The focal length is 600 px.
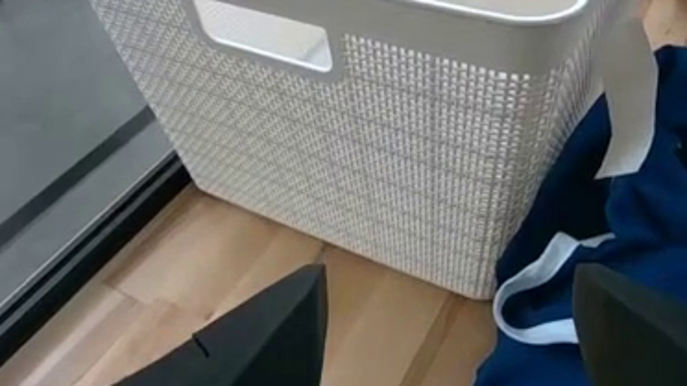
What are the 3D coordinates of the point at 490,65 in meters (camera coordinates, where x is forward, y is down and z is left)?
(0.234, -0.051, -0.059)

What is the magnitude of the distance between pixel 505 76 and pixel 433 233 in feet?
0.436

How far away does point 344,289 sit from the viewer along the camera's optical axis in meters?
0.403

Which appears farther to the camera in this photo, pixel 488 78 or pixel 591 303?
pixel 488 78

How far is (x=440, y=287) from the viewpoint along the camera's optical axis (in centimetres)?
39.3

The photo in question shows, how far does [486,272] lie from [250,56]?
0.592 ft

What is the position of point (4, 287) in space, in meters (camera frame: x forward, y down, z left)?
(1.785, 0.265, 0.953)

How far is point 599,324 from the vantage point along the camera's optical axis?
0.301ft

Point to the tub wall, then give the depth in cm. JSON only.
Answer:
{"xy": [525, 120], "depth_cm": 25.1}

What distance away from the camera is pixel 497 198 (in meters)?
0.295

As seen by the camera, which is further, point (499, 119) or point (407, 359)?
point (407, 359)

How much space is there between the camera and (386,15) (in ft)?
0.798

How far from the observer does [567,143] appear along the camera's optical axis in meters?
0.316

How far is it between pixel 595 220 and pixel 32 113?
7.936ft

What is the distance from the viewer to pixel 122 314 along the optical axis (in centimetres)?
41.3

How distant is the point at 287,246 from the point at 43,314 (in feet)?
0.541

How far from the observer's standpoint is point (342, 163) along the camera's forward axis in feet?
1.123
